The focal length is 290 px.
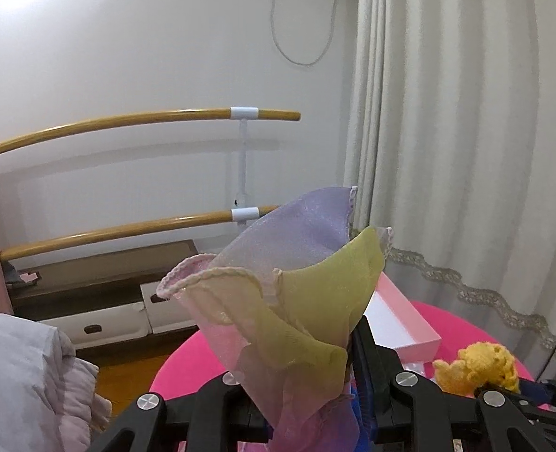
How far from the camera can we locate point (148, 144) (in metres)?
1.55

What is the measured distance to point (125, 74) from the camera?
132.3 cm

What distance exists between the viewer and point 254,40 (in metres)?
1.55

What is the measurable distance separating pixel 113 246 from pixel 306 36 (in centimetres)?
175.1

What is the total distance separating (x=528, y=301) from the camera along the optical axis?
2.995 feet

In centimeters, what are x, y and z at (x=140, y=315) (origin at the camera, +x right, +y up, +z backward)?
(-75.3, -46.5, -142.0)

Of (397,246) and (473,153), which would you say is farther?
(397,246)

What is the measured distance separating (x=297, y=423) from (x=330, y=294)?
4.2 cm

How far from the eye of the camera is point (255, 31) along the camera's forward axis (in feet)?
5.00

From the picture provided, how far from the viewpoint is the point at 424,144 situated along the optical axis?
1447 mm

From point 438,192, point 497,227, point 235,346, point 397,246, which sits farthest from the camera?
point 397,246

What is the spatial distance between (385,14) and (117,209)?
6.508 ft

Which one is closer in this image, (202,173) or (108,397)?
(108,397)

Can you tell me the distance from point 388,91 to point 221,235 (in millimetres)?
1364

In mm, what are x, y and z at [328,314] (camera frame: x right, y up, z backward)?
(14, -25, -81)

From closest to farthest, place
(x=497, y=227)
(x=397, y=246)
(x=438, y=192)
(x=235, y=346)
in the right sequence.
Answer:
(x=235, y=346), (x=497, y=227), (x=438, y=192), (x=397, y=246)

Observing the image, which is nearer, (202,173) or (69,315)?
(69,315)

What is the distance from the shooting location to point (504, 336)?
1043 millimetres

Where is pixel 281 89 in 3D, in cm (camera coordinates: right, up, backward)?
(0.5, 87.2, -174.7)

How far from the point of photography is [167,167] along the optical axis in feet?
5.40

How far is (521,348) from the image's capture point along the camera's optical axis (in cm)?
93.7

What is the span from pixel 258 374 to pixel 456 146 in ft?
4.92

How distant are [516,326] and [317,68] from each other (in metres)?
1.93
